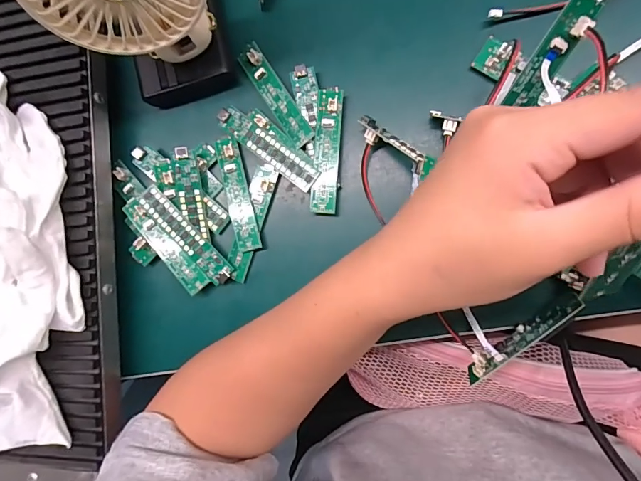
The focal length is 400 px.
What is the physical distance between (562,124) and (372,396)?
0.959 ft

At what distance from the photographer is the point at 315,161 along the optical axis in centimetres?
27.1

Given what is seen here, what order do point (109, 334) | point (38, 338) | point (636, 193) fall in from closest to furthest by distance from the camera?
point (636, 193)
point (38, 338)
point (109, 334)

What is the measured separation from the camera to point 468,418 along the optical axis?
284 millimetres

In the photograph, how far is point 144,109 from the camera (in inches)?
12.16

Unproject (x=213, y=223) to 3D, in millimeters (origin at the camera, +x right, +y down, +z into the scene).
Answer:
(-77, -13, 292)

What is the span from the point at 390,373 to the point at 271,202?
171mm

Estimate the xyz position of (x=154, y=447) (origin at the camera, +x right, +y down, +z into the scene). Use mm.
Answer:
(-93, 115, 227)

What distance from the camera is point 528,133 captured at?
120 mm

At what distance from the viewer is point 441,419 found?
29.6 centimetres

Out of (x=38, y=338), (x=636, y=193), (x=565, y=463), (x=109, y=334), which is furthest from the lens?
(x=109, y=334)

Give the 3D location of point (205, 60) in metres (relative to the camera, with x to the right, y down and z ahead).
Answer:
(-0.079, -0.124, 0.278)

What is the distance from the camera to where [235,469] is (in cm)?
22.1

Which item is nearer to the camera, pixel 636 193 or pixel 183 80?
pixel 636 193

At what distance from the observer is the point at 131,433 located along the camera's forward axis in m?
0.236

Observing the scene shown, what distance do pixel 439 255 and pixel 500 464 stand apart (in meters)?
0.187

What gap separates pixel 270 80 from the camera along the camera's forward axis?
0.281m

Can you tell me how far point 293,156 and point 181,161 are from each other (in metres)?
0.080

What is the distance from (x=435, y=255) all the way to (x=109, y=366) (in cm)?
25.1

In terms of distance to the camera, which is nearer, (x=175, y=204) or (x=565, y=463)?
(x=565, y=463)

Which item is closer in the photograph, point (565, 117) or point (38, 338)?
point (565, 117)

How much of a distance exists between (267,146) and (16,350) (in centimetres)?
20.3

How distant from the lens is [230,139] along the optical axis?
290mm
